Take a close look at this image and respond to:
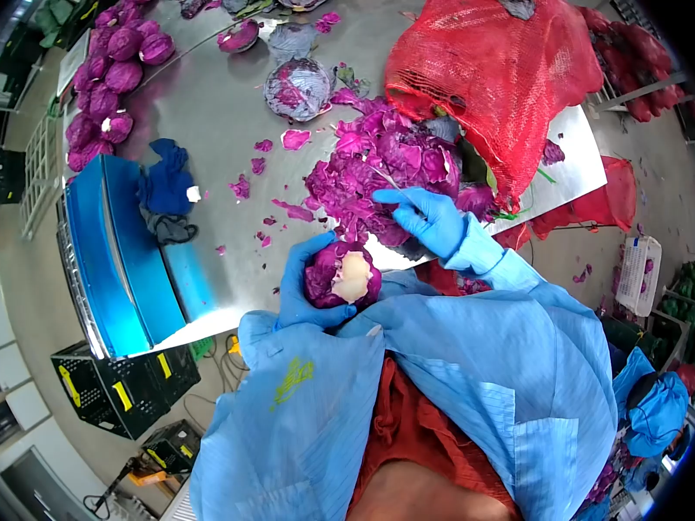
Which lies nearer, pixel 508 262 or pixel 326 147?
pixel 508 262

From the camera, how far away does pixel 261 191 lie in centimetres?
55.0

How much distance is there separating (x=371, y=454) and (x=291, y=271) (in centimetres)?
23.2

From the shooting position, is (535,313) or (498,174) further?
(498,174)

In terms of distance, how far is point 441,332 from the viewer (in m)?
0.245

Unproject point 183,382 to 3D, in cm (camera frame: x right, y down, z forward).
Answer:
(-74.5, 57.1, 97.0)

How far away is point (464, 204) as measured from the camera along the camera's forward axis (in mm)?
507

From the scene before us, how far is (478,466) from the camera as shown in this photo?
12.8cm

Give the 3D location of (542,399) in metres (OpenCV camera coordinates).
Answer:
(0.166, 0.113, 0.155)

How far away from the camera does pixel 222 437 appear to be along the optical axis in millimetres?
193

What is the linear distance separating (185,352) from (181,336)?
0.628 m

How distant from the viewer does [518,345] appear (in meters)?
0.204

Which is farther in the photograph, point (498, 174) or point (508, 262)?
point (498, 174)

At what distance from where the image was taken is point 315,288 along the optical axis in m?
0.322

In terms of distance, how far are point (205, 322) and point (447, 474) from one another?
62.8 cm

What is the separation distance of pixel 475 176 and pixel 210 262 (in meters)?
0.624

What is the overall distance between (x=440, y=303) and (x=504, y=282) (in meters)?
0.120

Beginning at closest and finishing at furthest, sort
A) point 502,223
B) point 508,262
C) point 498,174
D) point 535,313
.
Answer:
point 535,313 < point 508,262 < point 498,174 < point 502,223

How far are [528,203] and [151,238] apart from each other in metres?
0.923

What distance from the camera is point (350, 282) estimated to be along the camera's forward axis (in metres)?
0.305

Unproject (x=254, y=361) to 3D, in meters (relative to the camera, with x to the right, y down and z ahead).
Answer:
(-0.128, 0.141, 0.338)

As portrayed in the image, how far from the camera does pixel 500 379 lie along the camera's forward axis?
0.190 metres

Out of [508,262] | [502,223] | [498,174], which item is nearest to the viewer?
[508,262]
